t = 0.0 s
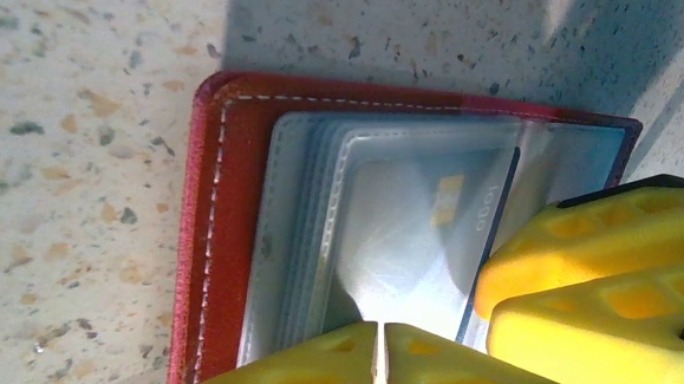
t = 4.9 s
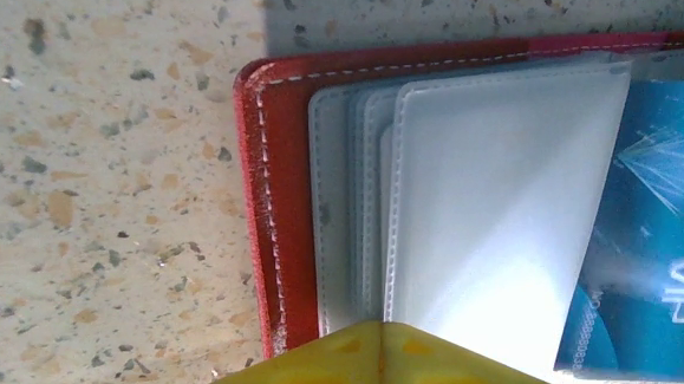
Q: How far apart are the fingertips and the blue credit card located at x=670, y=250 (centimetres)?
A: 7.8 cm.
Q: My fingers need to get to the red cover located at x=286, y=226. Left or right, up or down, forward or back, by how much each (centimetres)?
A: Left 1.6 cm; up 2.9 cm; back 0.1 cm.
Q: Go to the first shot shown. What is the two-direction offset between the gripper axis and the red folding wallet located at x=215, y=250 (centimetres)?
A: Left 2.4 cm; up 3.3 cm.
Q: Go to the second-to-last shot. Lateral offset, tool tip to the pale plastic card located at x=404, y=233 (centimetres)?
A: Right 0.4 cm.
